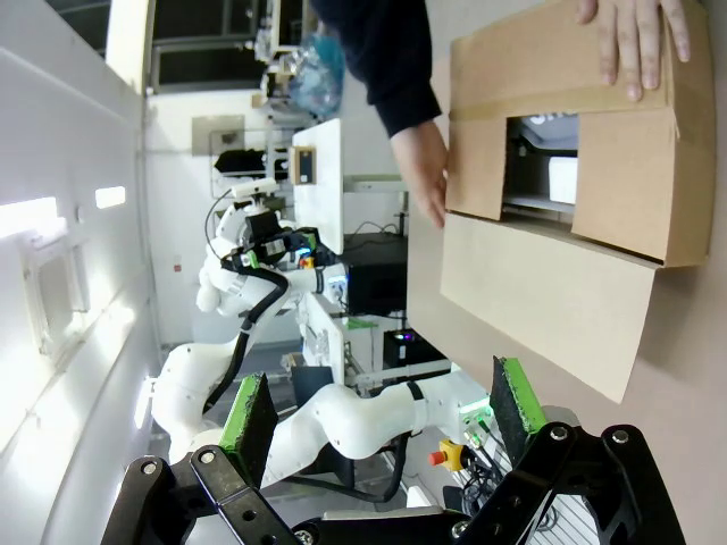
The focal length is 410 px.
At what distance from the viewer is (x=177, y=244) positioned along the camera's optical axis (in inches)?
207.48

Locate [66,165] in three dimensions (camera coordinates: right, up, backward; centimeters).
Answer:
(-235.2, 92.4, -257.4)

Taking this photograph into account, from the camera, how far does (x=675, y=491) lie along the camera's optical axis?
12.54 inches

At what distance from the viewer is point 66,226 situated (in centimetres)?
257.2

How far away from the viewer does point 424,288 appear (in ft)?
2.934

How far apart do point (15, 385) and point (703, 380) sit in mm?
2679

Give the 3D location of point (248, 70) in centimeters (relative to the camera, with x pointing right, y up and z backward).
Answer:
(-156.2, 284.8, -492.2)

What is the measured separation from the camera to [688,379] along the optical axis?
321 mm

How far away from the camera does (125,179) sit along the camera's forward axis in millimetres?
4201

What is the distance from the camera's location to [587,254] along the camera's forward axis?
340 mm

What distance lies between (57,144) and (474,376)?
3.227 m

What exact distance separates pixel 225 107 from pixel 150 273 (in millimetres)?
2479

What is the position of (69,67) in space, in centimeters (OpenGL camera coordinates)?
(-236.2, 172.3, -238.4)

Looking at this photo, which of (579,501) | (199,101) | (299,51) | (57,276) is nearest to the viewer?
(579,501)

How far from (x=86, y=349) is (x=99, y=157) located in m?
1.848

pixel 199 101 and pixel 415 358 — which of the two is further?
pixel 199 101

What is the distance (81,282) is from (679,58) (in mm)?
3656

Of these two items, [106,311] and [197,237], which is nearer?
[106,311]

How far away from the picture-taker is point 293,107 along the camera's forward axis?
179.83 inches

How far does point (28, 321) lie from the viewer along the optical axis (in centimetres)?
190.8

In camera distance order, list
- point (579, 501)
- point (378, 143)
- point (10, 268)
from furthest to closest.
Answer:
1. point (378, 143)
2. point (10, 268)
3. point (579, 501)

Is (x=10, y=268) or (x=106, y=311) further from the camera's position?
(x=106, y=311)

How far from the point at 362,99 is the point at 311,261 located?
1861 mm
